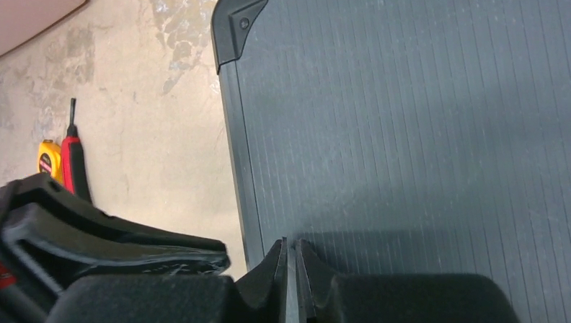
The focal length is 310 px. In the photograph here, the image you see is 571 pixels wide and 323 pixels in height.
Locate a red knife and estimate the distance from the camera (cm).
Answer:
(75, 165), 44.4 cm

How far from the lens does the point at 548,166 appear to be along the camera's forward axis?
0.346ft

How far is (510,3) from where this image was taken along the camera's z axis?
11.1 cm

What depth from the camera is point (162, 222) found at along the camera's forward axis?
0.37m

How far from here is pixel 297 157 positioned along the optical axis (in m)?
0.15

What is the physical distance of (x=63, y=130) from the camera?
483 millimetres

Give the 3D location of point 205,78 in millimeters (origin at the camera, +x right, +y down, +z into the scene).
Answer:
(-82, -86, 326)

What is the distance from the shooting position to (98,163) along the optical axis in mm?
436

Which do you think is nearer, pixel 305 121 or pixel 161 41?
pixel 305 121

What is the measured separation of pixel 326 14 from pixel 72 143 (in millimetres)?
444

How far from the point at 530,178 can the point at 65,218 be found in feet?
0.70

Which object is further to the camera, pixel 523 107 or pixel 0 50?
pixel 0 50

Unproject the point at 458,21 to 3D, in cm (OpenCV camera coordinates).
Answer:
(6.8, -5.5, 11.9)

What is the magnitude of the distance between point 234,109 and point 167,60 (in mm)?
228

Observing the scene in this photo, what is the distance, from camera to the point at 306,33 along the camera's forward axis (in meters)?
0.15

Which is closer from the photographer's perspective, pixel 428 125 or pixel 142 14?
pixel 428 125

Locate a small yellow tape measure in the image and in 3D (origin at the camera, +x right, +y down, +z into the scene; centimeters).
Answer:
(47, 157), at (-35.0, -0.6, 46.8)

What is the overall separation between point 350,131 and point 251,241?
0.08 meters

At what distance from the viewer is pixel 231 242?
0.31 meters
